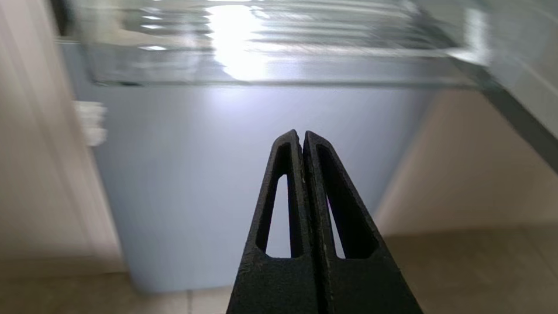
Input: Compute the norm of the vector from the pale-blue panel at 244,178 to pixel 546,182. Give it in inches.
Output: 35.5 inches
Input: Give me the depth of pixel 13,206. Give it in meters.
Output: Pixel 13,206 sits about 0.806 meters away.
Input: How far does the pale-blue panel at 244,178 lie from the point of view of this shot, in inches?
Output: That's 29.1 inches.
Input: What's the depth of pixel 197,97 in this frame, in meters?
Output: Maybe 0.590 meters.
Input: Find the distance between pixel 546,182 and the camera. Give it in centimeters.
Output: Roughly 109.8 centimeters from the viewpoint.
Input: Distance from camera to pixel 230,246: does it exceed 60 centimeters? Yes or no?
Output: Yes.
